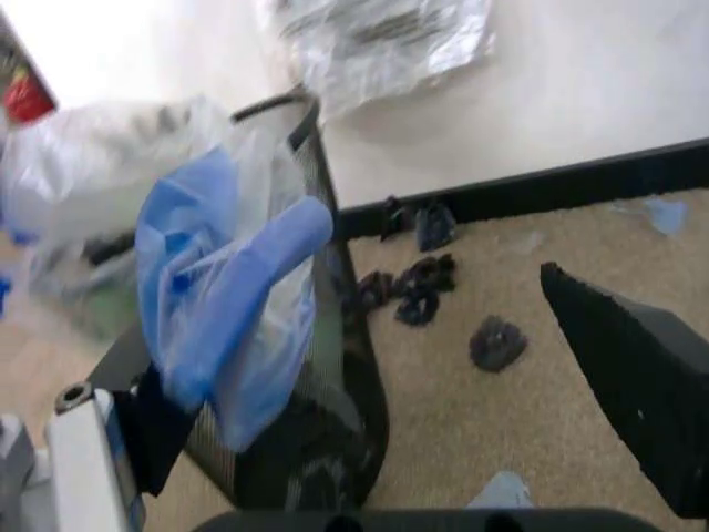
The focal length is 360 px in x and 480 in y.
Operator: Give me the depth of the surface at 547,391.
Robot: 35.4 cm
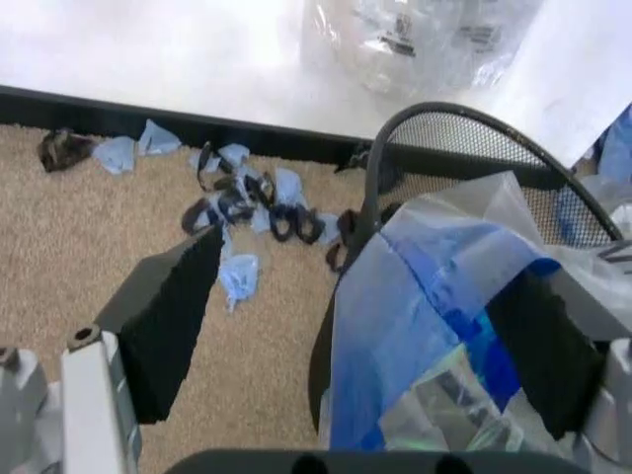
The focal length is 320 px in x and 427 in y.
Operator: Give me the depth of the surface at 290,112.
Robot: 52.6 cm
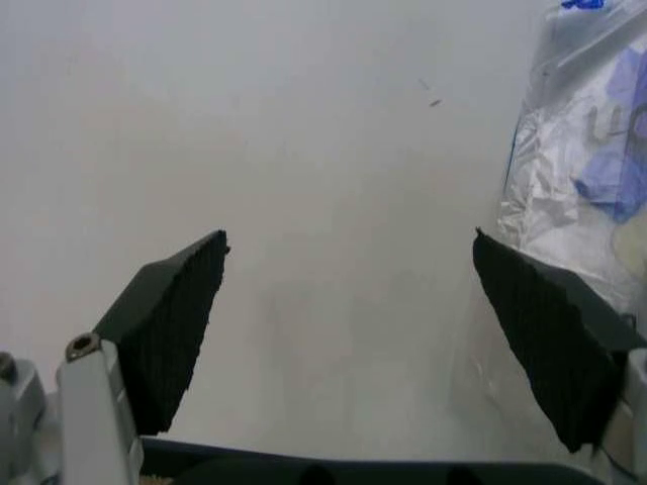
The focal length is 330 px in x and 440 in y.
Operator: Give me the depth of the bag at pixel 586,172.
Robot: 32.1 cm
